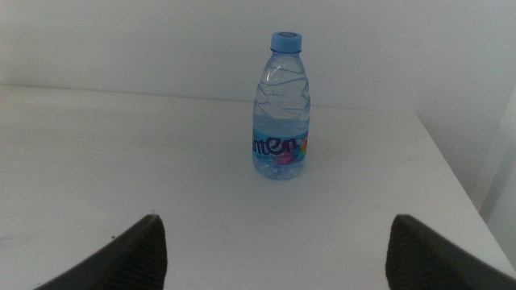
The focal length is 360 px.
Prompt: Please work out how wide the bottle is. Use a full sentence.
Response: The estimated width of the bottle is 2.4 inches.

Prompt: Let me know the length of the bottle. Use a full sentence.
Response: Taking its longest dimension, the bottle measures about 6.6 inches.

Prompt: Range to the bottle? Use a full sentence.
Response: As far as I can tell, the bottle is 15.4 inches from the camera.

